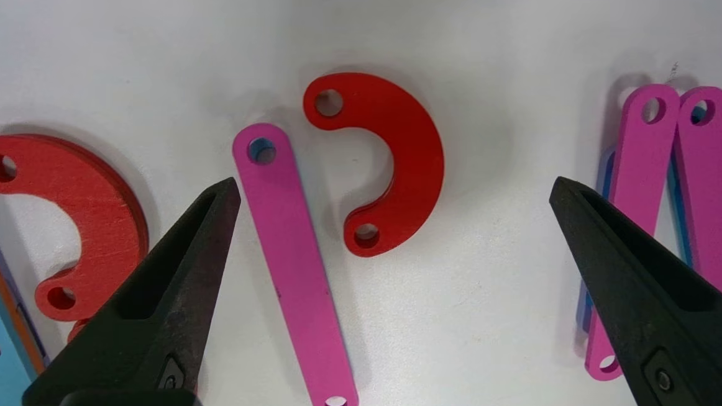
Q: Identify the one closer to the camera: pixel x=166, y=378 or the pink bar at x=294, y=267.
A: pixel x=166, y=378
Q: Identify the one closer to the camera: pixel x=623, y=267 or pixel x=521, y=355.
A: pixel x=623, y=267
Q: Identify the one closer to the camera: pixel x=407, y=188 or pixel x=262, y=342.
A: pixel x=407, y=188
